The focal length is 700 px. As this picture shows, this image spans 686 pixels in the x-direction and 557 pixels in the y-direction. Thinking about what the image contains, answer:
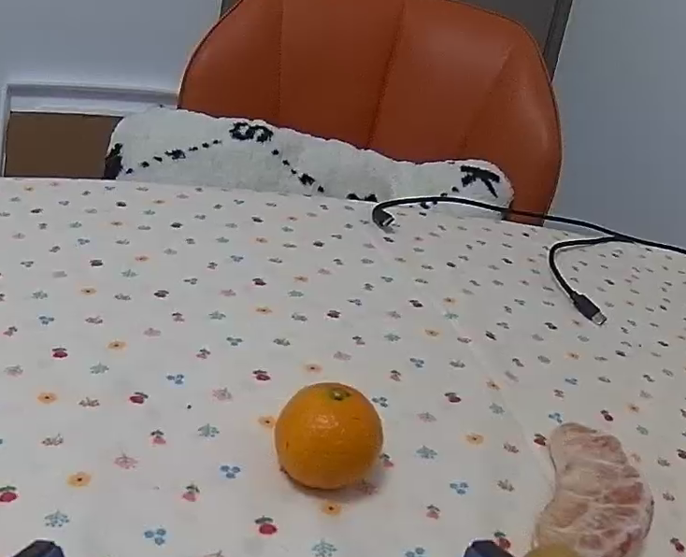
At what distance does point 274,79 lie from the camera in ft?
2.860

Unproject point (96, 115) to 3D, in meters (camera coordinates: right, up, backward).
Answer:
(-0.549, 0.386, -1.493)

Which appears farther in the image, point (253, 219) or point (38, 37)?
point (38, 37)

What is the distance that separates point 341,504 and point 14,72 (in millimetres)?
1575

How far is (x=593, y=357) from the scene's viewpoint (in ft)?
1.277

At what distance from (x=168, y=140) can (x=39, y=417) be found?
579 millimetres

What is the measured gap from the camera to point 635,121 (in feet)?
4.836

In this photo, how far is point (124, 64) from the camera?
1555mm

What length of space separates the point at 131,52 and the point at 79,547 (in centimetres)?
154.5

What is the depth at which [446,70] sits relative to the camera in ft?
2.881

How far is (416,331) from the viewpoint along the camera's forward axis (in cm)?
36.6

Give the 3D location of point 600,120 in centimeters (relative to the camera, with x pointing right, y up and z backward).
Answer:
(63.2, 40.1, -160.0)

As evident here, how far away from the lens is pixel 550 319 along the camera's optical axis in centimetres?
42.1

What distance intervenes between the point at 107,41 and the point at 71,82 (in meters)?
0.130

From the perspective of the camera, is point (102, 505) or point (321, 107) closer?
point (102, 505)

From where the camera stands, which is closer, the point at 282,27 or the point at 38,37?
the point at 282,27

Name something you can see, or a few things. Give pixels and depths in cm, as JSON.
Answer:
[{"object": "round orange", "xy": [329, 437], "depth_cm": 23.4}, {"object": "flower-printed desk", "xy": [88, 342], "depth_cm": 29.3}]

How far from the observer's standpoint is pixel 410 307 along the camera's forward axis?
0.389m
